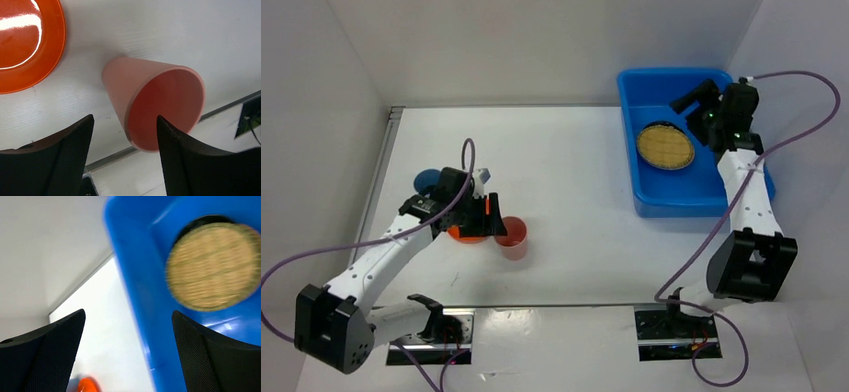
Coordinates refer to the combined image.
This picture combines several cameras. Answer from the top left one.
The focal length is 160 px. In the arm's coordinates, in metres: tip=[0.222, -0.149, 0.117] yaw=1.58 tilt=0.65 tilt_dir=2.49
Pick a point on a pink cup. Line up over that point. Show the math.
Pink cup: pixel (155, 102)
Going straight down, the gripper lands at: (108, 99)
Offset right in the picture ~ 0.060 m
Offset up in the picture ~ -0.011 m
Picture right, in the arm's axes = (cos(yaw), sin(yaw)) = (cos(1.58), sin(1.58)) = (-0.009, 1.000)
Picture up, in the arm's axes = (-sin(yaw), cos(yaw)) = (-1.000, -0.009)
Move = offset right * picture right + offset up * picture up = 0.060 * (-0.009, 1.000) + (-0.011) * (-1.000, -0.009) = (0.010, 0.060) m
Target = tip + move = (0.222, -0.149) + (0.010, 0.060) = (0.232, -0.089) m
Distance to move = sqrt(0.010**2 + 0.060**2) = 0.061 m
Lined up to begin with (within 0.02 m)? 0.061 >= 0.02, so no
